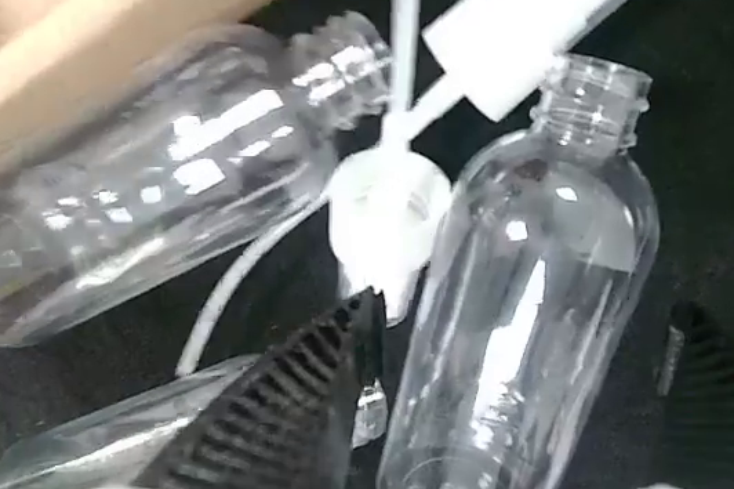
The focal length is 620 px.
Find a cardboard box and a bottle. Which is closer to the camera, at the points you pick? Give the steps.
Cardboard box: at (102, 25), depth ≈ 10.2 cm
Bottle: at (213, 151), depth ≈ 12.7 cm
Compare the depths: 10.2 < 12.7
Closer: cardboard box
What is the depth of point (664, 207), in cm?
14.3
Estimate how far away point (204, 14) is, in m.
0.123
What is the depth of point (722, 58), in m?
0.129
